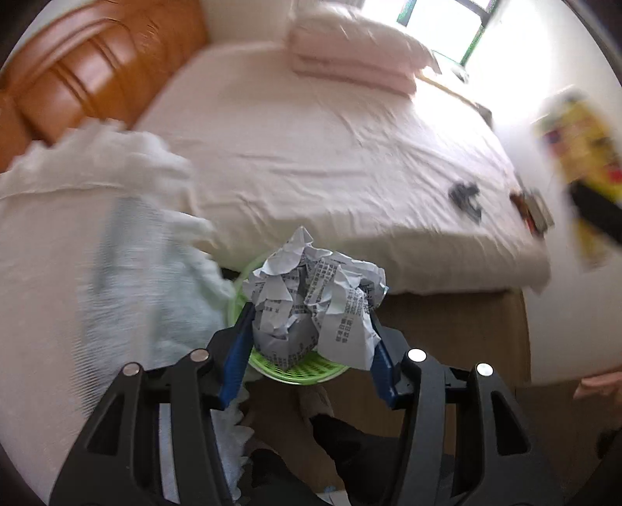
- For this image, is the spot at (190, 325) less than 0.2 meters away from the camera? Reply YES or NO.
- NO.
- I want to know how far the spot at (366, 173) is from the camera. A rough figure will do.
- Approximately 65 centimeters.
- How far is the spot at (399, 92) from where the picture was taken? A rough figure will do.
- Approximately 95 centimeters.
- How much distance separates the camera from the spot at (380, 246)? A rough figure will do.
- Approximately 57 centimeters.
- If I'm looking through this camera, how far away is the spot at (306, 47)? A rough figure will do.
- Approximately 74 centimeters.
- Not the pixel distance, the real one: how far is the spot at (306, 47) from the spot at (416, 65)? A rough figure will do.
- Approximately 52 centimeters.
